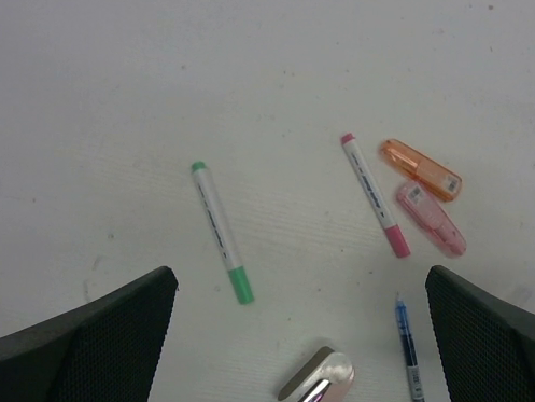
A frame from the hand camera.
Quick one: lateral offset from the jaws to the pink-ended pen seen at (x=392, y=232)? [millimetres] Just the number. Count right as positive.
76
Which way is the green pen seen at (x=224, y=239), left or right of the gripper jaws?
left
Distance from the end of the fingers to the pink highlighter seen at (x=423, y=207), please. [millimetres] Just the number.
261
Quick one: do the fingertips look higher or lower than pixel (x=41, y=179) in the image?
lower
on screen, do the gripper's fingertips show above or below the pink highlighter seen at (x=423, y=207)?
below
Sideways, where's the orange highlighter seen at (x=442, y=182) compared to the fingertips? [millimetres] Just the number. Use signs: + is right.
125
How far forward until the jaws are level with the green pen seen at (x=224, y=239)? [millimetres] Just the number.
143
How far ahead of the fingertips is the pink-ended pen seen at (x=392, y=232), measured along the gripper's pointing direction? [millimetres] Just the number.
171
